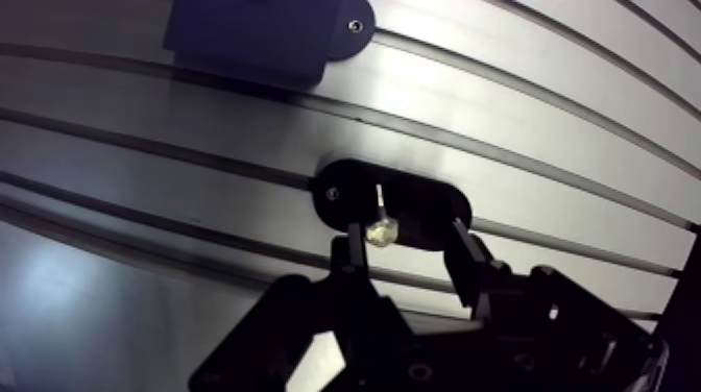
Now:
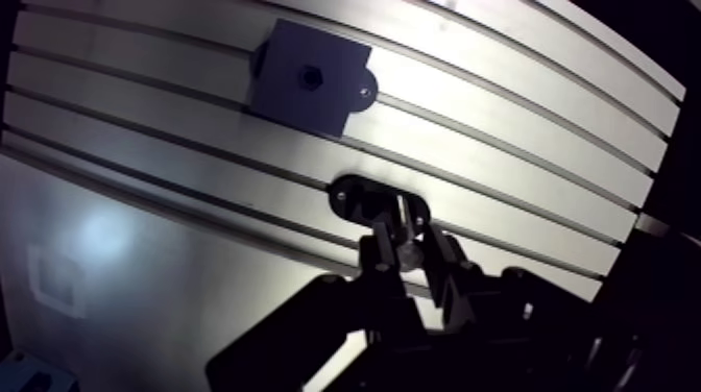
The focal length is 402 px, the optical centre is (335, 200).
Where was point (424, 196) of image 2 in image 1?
[457, 185]
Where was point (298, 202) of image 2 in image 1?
[267, 210]
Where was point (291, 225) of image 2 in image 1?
[260, 247]
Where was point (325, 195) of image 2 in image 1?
[308, 195]
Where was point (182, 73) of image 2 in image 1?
[90, 35]
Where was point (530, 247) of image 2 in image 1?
[600, 246]
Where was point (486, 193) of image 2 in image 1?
[542, 174]
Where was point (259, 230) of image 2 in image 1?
[213, 259]
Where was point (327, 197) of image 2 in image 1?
[309, 198]
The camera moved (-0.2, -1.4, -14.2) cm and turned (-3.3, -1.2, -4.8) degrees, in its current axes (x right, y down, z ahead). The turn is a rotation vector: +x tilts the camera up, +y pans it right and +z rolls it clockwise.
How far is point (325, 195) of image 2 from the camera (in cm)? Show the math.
Match in image 1: (308, 195)
Lens distortion: small
Without the rotation = (308, 195) rotated by (3.3, 1.2, 4.8) degrees = (318, 170)
Shift in y = 170 - 195 = -25 px
Pixels from centre = 170 - 200 = -30 px
Depth = (focal length × move down - pixels from centre × move ahead) / shift = (402 × (-1.4) - (-30) × (-14.2)) / (-25) = (-562.8 - 426) / (-25) = -988.8 / (-25) = 39.6 cm
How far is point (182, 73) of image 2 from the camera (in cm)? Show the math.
Match in image 1: (90, 35)
Lens distortion: too large to triangulate
Depth ≈ 35.4 cm
